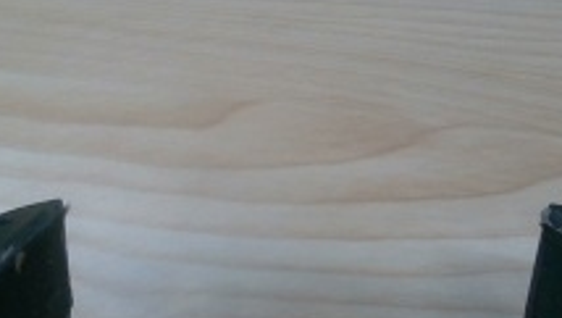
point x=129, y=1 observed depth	20.1 cm
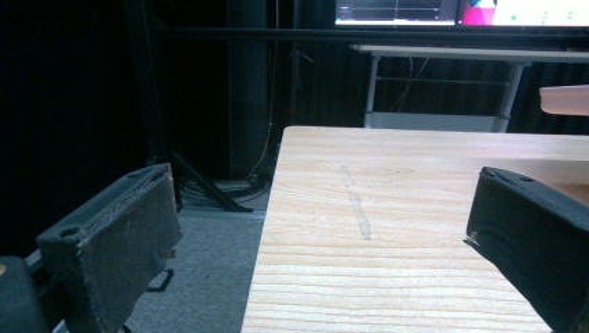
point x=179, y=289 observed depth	88.5 cm
